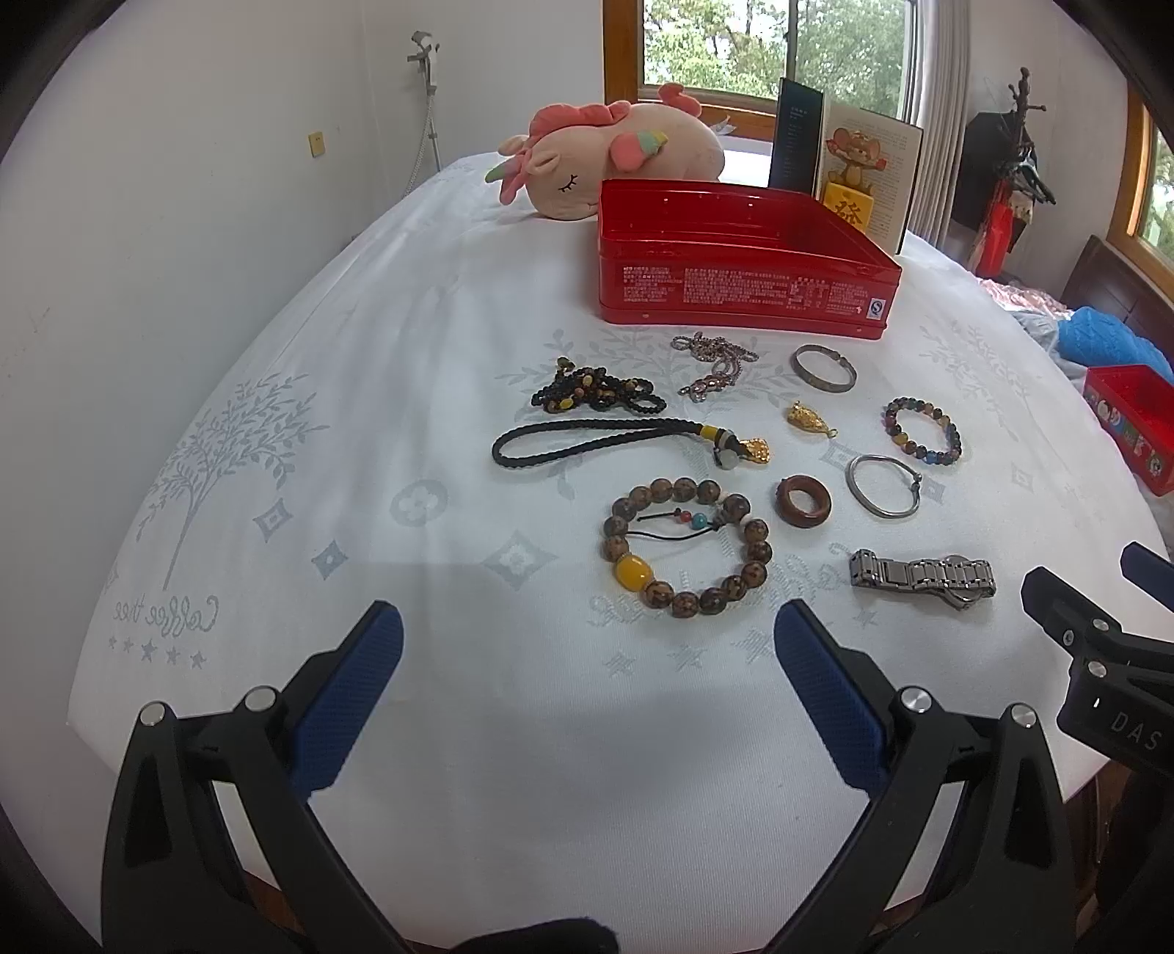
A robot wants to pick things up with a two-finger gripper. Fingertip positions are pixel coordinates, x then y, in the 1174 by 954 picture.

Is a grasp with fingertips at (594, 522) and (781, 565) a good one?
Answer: Yes

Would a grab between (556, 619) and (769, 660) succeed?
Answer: No

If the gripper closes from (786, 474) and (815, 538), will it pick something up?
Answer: Yes

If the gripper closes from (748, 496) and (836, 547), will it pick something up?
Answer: No

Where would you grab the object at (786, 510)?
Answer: [[758, 481], [844, 528]]

